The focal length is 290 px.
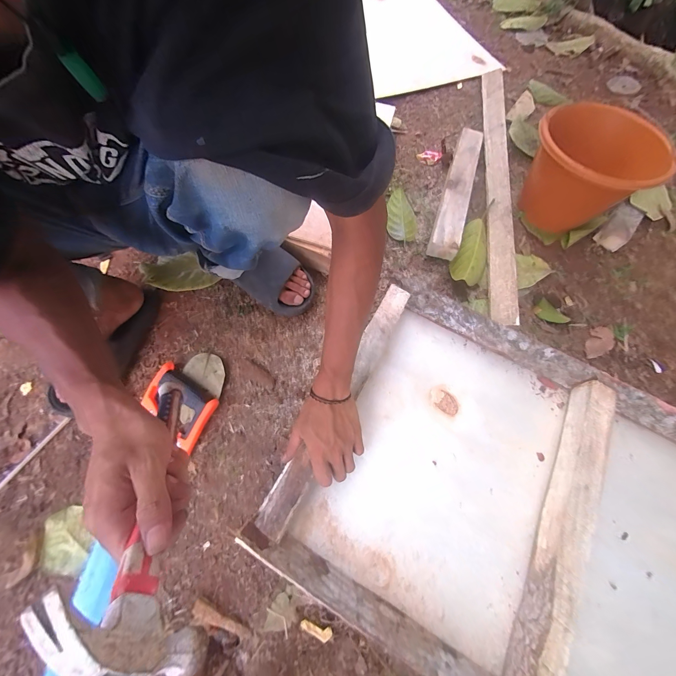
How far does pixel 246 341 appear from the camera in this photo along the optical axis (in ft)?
1.83

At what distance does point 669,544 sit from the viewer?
0.44m

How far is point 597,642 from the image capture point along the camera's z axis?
0.41 m

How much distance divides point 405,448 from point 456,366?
18.4cm

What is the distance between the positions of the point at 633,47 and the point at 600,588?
1628mm

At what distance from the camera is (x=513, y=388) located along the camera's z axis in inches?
20.97

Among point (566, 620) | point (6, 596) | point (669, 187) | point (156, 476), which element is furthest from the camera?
point (669, 187)

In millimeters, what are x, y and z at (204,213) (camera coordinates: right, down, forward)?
(-110, -102, 239)

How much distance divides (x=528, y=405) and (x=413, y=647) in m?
0.40

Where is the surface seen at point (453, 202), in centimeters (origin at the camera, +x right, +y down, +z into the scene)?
(26.1, -30.6, 65.6)

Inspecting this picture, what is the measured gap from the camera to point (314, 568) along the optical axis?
1.306ft

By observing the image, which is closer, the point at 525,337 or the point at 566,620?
the point at 566,620

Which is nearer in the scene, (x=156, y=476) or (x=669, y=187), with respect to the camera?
(x=156, y=476)

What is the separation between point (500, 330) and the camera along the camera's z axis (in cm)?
52.5

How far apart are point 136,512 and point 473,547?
460 mm

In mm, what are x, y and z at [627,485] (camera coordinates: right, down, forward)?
(470, 239, 471)

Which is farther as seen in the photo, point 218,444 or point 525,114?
point 525,114

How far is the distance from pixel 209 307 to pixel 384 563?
1.756ft

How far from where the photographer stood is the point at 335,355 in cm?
38.1

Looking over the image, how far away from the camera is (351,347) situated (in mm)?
376

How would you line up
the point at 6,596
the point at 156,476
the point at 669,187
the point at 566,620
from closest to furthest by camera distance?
the point at 156,476
the point at 566,620
the point at 6,596
the point at 669,187

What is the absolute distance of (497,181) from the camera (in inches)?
28.33

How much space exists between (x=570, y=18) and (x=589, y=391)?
1.54m
